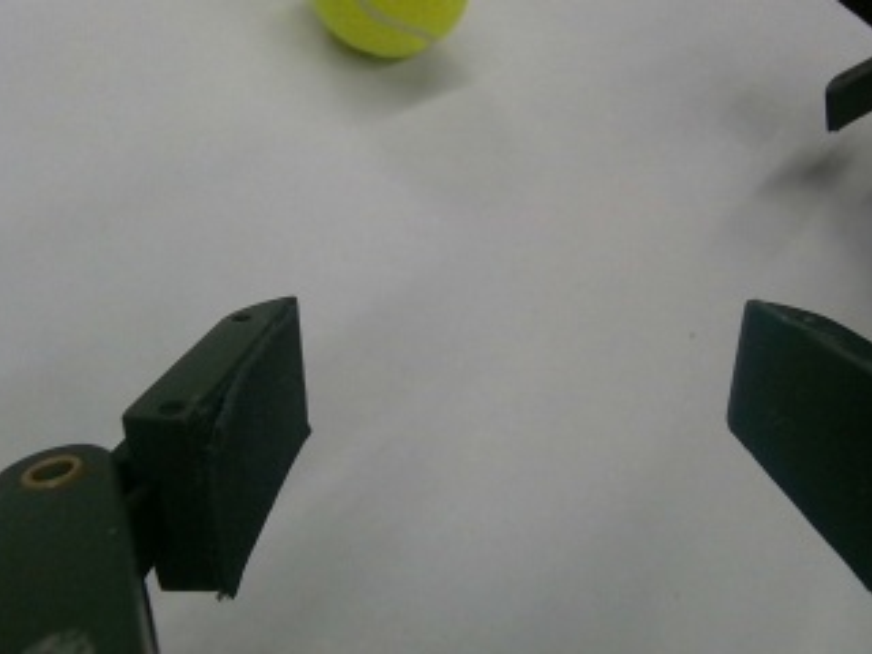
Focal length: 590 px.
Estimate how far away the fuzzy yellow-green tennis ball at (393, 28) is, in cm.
22.2
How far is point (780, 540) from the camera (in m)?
0.20
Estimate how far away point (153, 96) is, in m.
0.21
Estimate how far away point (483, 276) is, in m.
0.21
